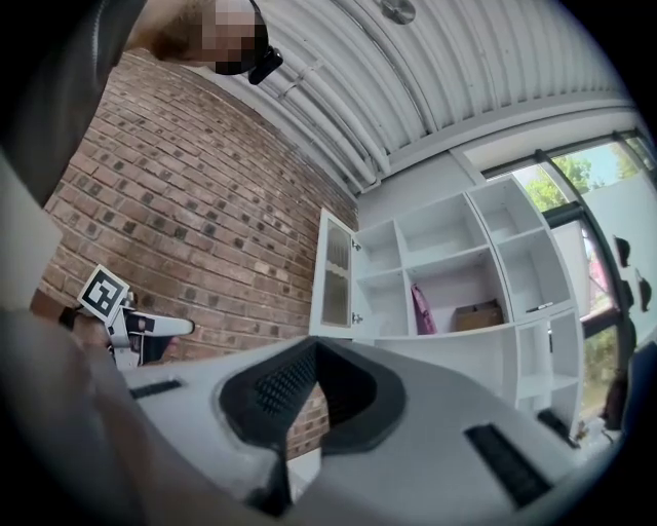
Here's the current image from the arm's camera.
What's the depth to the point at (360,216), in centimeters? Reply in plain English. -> In this image, the depth of the point at (360,216) is roughly 149.0 cm.
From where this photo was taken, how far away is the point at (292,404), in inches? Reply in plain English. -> Looking through the camera, the point at (292,404) is about 2.9 in away.
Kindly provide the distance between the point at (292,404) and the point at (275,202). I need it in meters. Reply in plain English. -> The actual distance between the point at (292,404) and the point at (275,202) is close to 0.804 m.
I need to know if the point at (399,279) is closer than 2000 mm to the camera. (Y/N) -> Y
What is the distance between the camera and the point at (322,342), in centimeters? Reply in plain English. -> In this image, the depth of the point at (322,342) is roughly 9.8 cm.
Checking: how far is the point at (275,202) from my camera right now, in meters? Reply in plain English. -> The distance from the camera to the point at (275,202) is 0.743 m.
